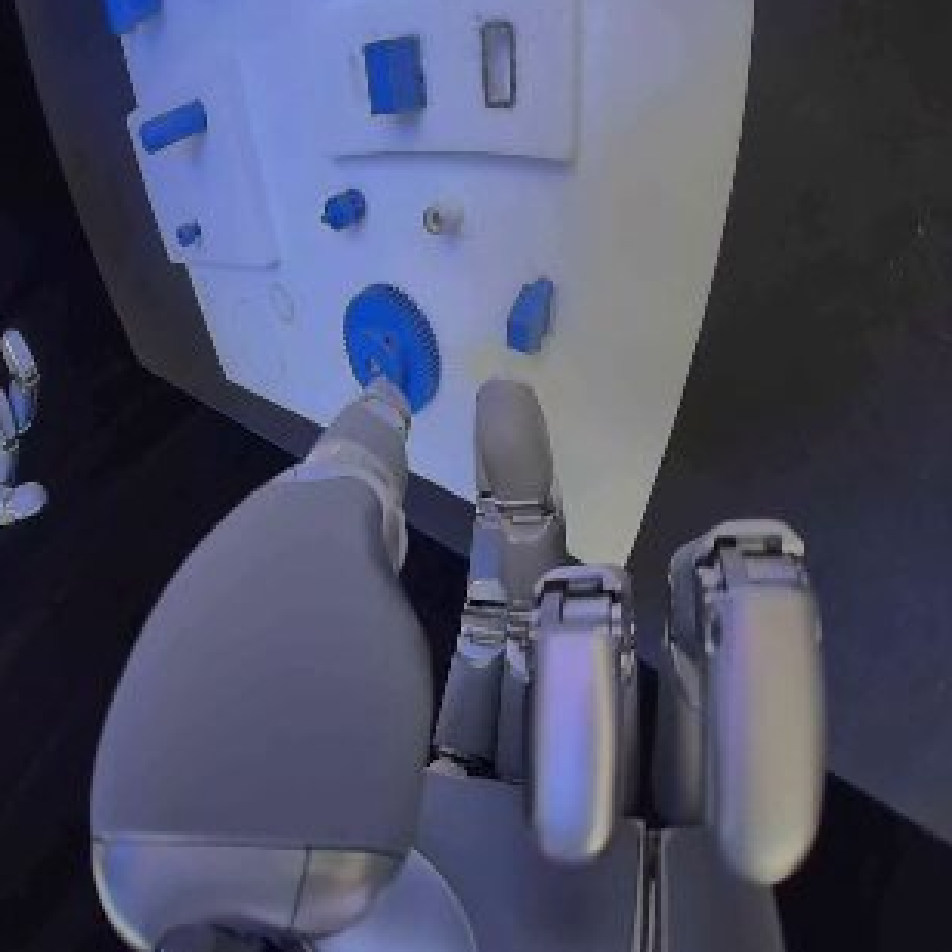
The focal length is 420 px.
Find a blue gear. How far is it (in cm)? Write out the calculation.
Location: (391, 341)
Edges: (348, 303), (433, 388)
Size in the image = √((433 − 348)² + (388 − 303)²) = 120 px
Physical size ≈ 5.9 cm
Distance from the camera = focal length × physical size / size in the image = 420 × 5.9 / 120 = 20.6 cm
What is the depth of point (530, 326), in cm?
14.0
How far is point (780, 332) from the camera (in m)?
0.106
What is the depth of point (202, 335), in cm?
36.5
